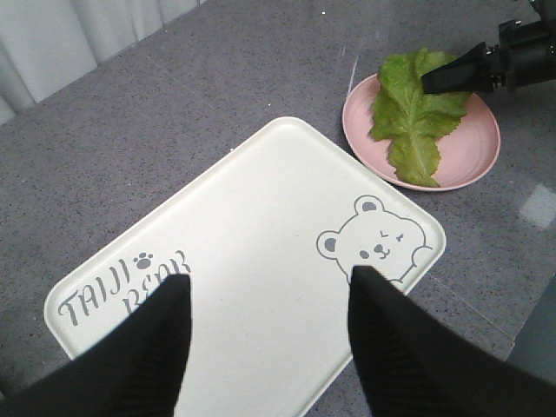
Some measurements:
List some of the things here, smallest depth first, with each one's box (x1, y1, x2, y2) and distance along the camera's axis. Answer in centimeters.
1. white cutting board: [44, 117, 446, 417], 49.0 cm
2. green lettuce leaf: [370, 48, 471, 187], 55.3 cm
3. pink plate: [342, 74, 500, 191], 55.6 cm

